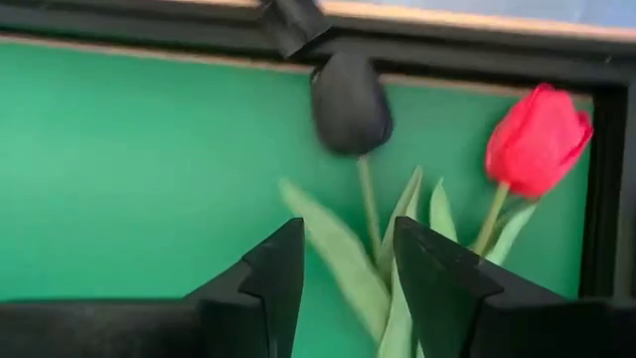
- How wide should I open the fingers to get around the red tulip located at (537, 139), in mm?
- About 47 millimetres.
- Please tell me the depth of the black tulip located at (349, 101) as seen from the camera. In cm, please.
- 14.2 centimetres or so.
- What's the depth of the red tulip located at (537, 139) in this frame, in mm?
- That's 138 millimetres.
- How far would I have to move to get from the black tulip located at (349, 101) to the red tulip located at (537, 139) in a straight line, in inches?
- Just about 3.3 inches.
